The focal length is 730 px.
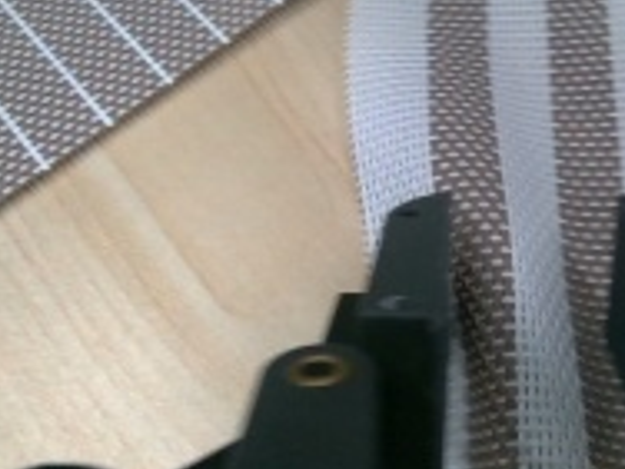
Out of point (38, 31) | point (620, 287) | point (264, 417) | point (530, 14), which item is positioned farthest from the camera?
point (38, 31)

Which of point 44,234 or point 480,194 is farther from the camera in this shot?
point 44,234

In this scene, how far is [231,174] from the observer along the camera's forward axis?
0.132 m

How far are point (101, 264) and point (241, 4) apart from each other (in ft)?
0.187

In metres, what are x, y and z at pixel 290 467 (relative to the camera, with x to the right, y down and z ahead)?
(-0.001, 0.017, 0.057)

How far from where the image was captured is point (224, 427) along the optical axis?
0.114m

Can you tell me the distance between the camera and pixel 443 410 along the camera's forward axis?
7.1 centimetres

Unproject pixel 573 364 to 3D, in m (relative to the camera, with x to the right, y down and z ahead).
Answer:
(0.034, 0.017, 0.090)

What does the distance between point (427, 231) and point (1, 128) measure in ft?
0.306

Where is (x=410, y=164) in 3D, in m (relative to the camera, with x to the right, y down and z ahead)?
(0.015, -0.010, 0.107)

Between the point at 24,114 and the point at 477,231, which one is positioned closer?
the point at 477,231

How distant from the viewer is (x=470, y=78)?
117 mm

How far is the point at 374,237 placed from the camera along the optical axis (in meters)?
0.112

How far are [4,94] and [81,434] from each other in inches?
2.66

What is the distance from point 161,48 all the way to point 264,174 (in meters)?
0.036

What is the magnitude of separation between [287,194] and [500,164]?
0.128ft

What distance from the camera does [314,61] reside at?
139 millimetres

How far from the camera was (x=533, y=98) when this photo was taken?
0.114 metres

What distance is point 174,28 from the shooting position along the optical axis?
0.147 m

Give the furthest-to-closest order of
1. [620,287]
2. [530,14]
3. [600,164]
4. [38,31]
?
[38,31]
[530,14]
[600,164]
[620,287]

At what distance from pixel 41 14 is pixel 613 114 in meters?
0.113

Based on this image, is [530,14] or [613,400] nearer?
[613,400]

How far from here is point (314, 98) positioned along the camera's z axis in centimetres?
13.6
